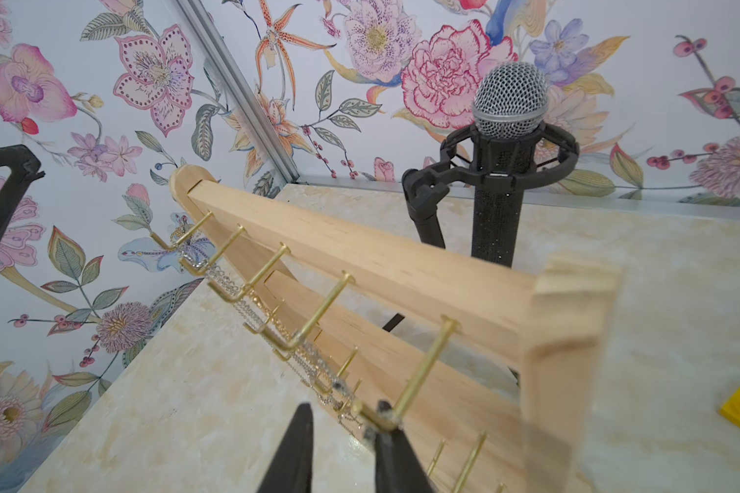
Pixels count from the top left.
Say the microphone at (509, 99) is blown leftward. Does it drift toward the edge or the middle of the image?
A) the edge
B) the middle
B

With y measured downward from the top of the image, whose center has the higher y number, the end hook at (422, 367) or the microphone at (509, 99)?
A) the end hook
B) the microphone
A

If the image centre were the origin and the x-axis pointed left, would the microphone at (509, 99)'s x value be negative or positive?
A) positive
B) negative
B

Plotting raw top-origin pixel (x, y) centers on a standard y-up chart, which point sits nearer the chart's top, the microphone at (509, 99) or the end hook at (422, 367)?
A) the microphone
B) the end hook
B

